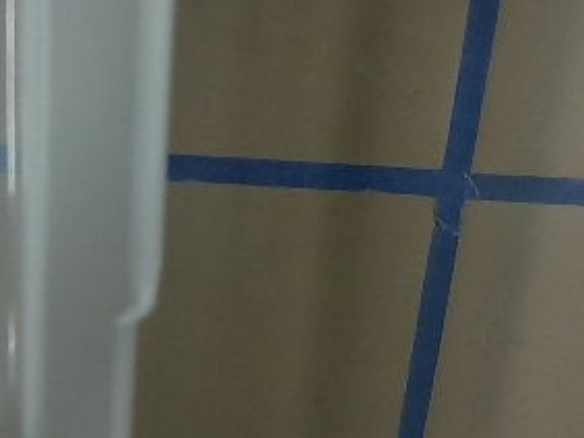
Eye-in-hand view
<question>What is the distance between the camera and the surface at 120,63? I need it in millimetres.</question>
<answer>304 millimetres.</answer>
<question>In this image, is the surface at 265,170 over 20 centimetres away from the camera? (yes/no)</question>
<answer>Yes.</answer>
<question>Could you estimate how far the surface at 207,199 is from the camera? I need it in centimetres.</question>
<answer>32.9 centimetres.</answer>
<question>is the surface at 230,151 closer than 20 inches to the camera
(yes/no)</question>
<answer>Yes.</answer>
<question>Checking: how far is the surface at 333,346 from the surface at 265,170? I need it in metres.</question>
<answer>0.075 metres.</answer>
